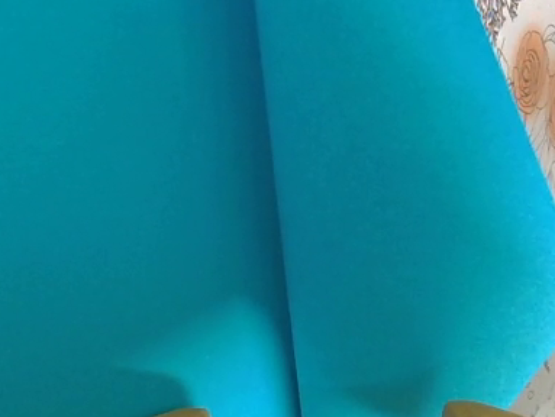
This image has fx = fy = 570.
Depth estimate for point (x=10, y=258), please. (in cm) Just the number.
7.1

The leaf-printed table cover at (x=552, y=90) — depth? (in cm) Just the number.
19.7

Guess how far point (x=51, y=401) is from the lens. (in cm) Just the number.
7.8

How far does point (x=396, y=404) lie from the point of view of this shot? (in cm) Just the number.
10.2

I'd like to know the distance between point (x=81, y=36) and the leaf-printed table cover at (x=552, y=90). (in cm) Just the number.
17.6

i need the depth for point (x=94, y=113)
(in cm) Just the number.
7.6

